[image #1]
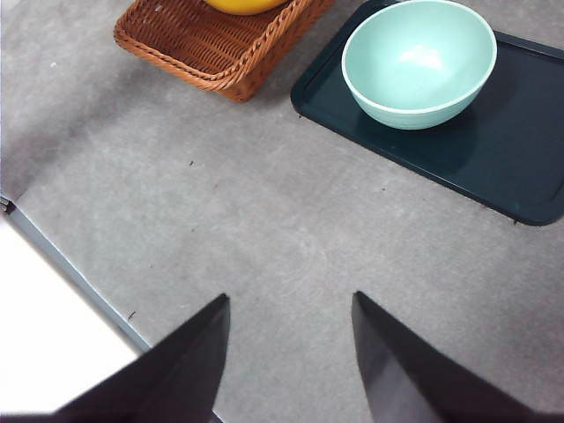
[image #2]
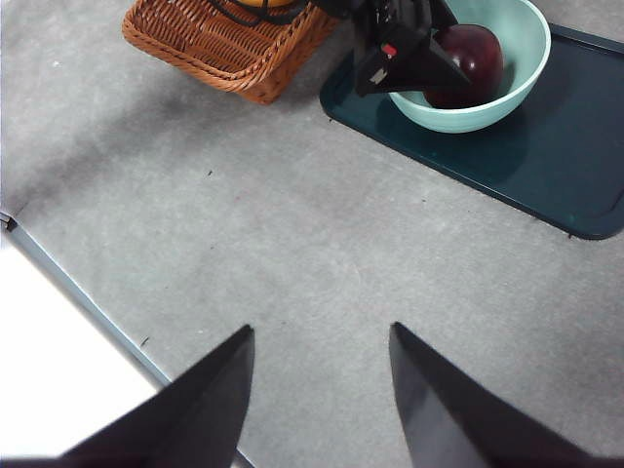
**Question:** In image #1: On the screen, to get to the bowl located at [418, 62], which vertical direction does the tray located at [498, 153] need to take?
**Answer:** up

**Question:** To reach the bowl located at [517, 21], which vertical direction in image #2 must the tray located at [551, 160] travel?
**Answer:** up

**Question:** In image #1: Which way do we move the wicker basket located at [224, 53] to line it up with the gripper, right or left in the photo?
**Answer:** right

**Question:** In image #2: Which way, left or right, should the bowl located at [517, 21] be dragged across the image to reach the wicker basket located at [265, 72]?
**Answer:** left

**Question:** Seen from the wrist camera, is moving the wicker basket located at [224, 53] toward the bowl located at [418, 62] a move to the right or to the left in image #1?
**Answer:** right

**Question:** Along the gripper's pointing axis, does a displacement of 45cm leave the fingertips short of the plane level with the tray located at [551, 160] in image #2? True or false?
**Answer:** False

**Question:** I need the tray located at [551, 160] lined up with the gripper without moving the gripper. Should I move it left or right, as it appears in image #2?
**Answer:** left

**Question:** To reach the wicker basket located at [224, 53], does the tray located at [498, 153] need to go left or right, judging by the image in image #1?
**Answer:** left

